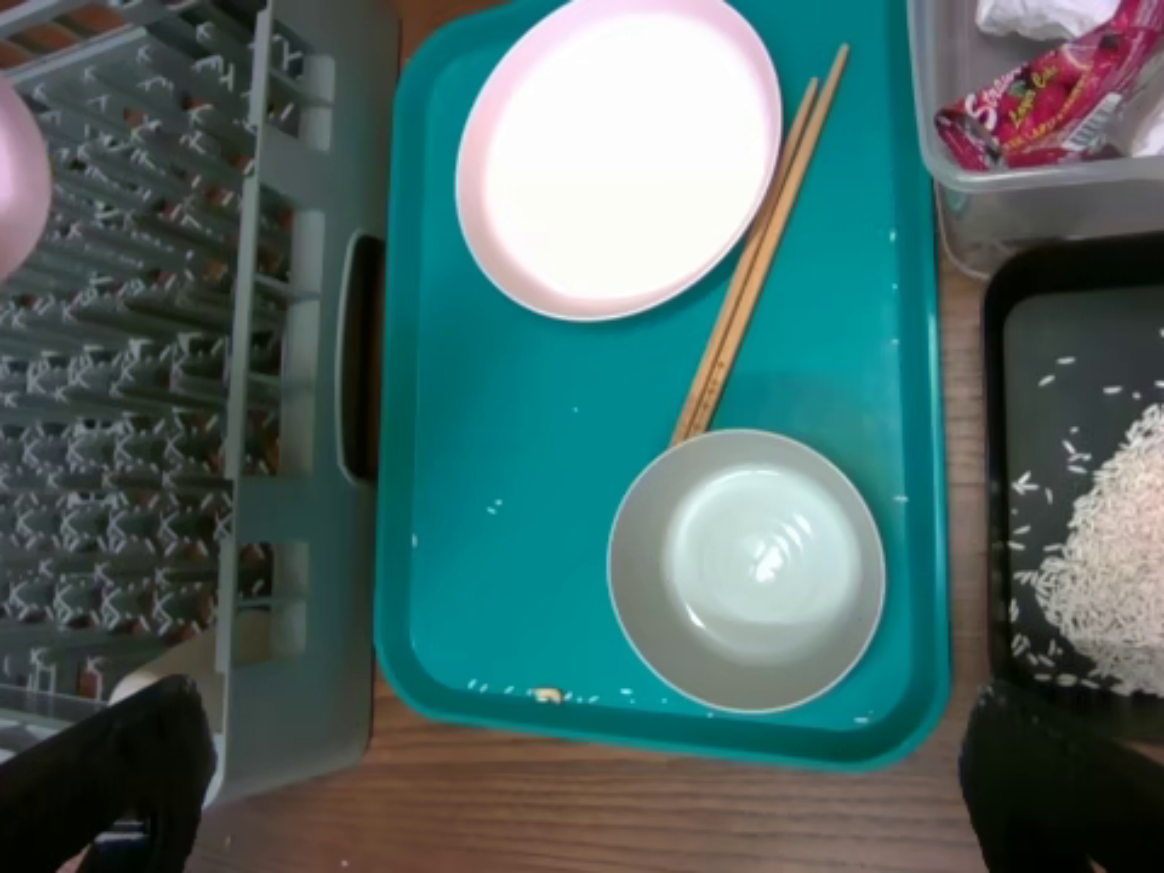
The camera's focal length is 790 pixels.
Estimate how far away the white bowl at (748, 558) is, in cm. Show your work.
Real span ≈ 12.1 cm
Edge pixels: (746, 432), (746, 711)
Apparent span = 711 - 432 = 279 px
Distance from the camera = focal length · real span / apparent span = 790 · 12.1 / 279 = 34.3 cm
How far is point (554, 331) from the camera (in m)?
0.440
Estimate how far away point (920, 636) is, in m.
0.342
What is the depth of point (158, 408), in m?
0.551
